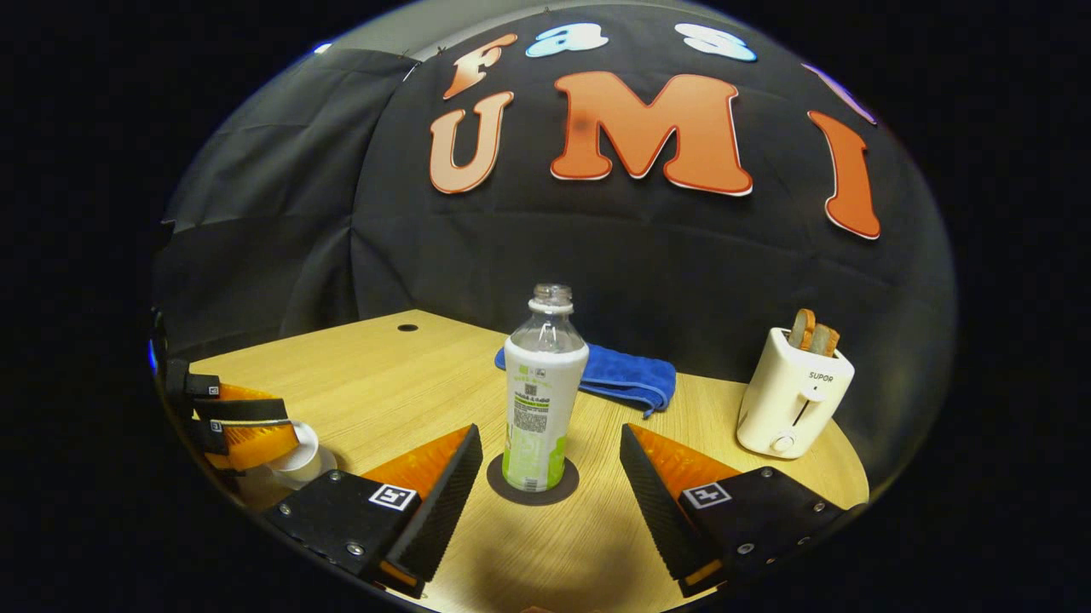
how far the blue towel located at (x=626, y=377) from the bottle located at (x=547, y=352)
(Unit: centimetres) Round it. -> About 26 cm.
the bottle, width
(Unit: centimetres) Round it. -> About 4 cm.
